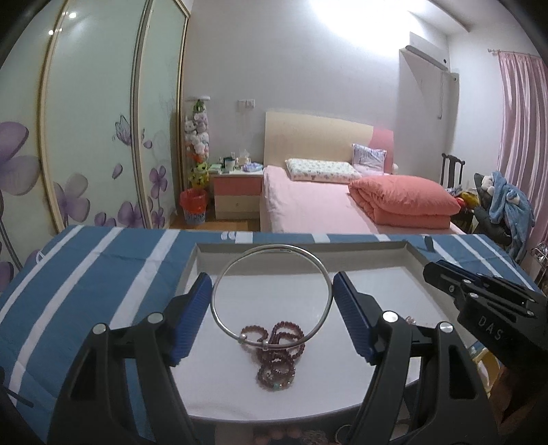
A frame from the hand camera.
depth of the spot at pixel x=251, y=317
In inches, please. 7.9
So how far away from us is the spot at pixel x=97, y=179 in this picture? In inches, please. 31.0
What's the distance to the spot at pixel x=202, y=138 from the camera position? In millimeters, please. 1764
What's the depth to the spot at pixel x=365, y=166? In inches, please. 77.6
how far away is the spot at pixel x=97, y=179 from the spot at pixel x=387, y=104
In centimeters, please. 273.3
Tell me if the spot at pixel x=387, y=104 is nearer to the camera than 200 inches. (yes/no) Yes.
